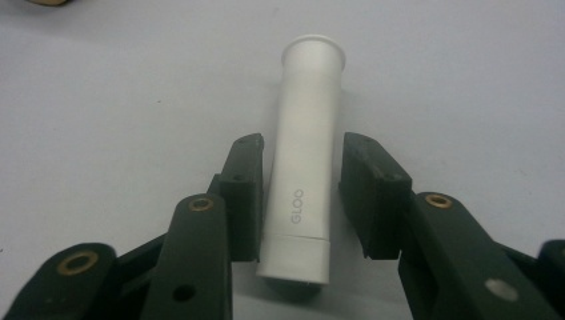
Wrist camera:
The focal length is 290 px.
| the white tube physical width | 1.7 cm |
